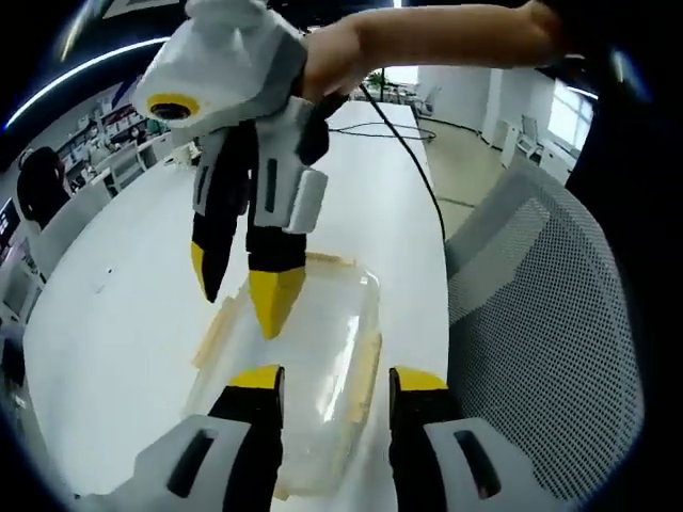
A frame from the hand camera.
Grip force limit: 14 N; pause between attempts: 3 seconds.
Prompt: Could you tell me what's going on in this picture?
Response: Grippers with yellow tips, one of them near a person's bare arm, are over a white table with a clear plastic tray or box taped to it, in an office-like room.

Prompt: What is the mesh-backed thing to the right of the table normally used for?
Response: Sitting on

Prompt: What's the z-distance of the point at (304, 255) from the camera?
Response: 12.3 cm

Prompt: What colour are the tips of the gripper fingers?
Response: Yellow

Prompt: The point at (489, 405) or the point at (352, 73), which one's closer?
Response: the point at (352, 73)

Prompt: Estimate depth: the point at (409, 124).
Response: 82.7 cm

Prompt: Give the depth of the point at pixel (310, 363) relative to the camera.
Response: 19.8 cm

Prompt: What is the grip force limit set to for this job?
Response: The grip force limit is 14 N.

